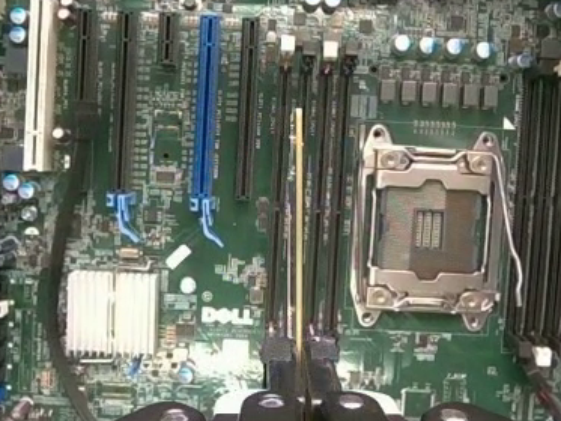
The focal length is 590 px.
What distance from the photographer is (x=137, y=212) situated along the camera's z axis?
11.83 inches

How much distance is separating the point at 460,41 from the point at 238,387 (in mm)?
211

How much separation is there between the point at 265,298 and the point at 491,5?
189 mm

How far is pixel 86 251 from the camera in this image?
30.1cm

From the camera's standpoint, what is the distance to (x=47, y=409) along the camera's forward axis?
1.010ft

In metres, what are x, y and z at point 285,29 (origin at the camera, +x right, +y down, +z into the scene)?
(0.002, -0.091, 0.294)

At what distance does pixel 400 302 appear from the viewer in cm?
30.5

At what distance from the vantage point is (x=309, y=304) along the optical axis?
0.997 feet

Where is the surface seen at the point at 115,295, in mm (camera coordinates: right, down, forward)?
(-84, 43, 299)

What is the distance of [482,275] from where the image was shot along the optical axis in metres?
0.306

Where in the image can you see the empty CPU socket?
[429,227]

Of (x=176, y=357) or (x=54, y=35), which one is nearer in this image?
(x=54, y=35)

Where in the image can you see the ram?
(301, 218)

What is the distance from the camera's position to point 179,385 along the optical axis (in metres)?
0.309

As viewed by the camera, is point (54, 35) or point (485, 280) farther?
point (485, 280)

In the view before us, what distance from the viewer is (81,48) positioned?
0.938ft

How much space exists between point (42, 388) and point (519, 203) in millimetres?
263

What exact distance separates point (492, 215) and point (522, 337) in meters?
0.063
